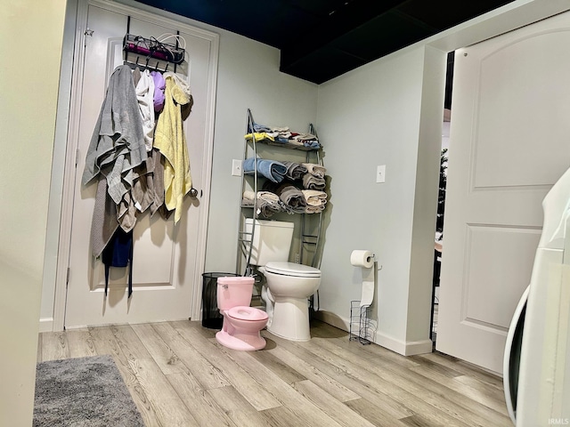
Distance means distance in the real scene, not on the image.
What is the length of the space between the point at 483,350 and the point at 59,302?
253 centimetres

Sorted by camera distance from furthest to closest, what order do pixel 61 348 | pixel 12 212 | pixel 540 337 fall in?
pixel 61 348
pixel 540 337
pixel 12 212

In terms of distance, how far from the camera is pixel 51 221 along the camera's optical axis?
7.66ft

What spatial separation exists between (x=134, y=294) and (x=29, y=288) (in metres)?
1.77

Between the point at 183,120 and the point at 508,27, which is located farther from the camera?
the point at 183,120

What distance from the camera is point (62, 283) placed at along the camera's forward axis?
93.6 inches

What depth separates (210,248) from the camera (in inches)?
112

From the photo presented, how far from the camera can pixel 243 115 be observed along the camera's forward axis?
2971 millimetres

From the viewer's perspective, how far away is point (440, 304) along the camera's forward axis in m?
2.43

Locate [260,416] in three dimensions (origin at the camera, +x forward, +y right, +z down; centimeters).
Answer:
(149, -10, 79)

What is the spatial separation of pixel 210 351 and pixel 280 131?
5.43 ft

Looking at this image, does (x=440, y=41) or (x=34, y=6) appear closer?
(x=34, y=6)

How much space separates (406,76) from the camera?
98.6 inches

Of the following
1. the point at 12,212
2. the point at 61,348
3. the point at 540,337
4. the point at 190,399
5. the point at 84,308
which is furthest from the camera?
the point at 84,308

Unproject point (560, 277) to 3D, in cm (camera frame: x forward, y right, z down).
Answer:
(125, 90, 21)

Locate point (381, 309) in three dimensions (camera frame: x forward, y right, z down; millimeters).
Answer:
(2537, 640, 634)

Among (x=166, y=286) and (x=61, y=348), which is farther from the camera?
(x=166, y=286)

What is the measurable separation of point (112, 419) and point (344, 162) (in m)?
2.25

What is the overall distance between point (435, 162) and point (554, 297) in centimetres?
135

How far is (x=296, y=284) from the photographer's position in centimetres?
242

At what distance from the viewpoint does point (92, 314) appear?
2471 millimetres

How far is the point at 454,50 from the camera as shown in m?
2.47

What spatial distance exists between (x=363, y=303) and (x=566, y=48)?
1792 mm
